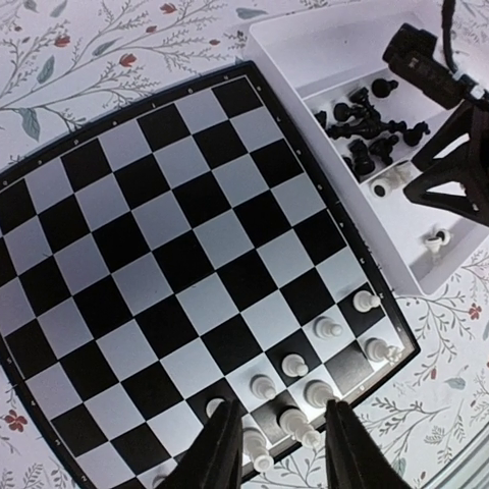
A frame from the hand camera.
In camera coordinates, the white tray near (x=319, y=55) has a depth of 12 inches.
The sideways and vertical offset from the gripper's axis to the white plastic chessman near (x=293, y=422) is 0 inches to the right and 5 inches down.
The side of the gripper that the white tray is on is the right.
To bring the jaws onto the white tray vertically in the wrist view, the gripper should travel 5 inches up.
